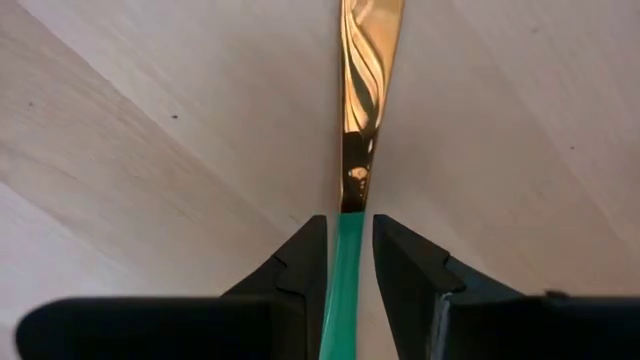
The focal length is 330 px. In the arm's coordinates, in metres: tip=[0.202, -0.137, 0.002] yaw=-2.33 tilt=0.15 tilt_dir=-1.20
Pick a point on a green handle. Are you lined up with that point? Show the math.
Green handle: at (343, 290)
Spot straight below the gripper: (344, 222)
Offset right in the image ≈ 0.001 m
Offset up in the image ≈ -0.028 m
Image right, in the arm's axes = (cos(yaw), sin(yaw)) = (cos(-2.33), sin(-2.33)) = (-0.688, -0.725)
Image up, in the arm's axes = (-sin(yaw), cos(yaw)) = (0.725, -0.688)
Move = offset right × image right + offset up × image up = 0.001 × (-0.688, -0.725) + (-0.028) × (0.725, -0.688) = (-0.021, 0.019) m
Goal = tip + move = (0.202, -0.137) + (-0.021, 0.019) = (0.181, -0.118) m
Length of the move = √((-0.021)² + 0.019²) = 0.028 m
Lined up (within 0.02 m)? 0.028 ≥ 0.02, so no
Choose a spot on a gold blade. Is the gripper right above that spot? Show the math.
Gold blade: at (365, 69)
Spot straight below the gripper: (344, 222)
Offset right in the image ≈ 0.006 m
Offset up in the image ≈ 0.054 m
Image right, in the arm's axes = (cos(yaw), sin(yaw)) = (cos(-2.33), sin(-2.33)) = (-0.688, -0.725)
Image up, in the arm's axes = (-sin(yaw), cos(yaw)) = (0.725, -0.688)
Move = offset right × image right + offset up × image up = 0.006 × (-0.688, -0.725) + 0.054 × (0.725, -0.688) = (0.035, -0.042) m
Goal = tip + move = (0.202, -0.137) + (0.035, -0.042) = (0.237, -0.179) m
Length of the move = √(0.035² + (-0.042)²) = 0.055 m
Lined up (within 0.02 m)? 0.055 ≥ 0.02, so no
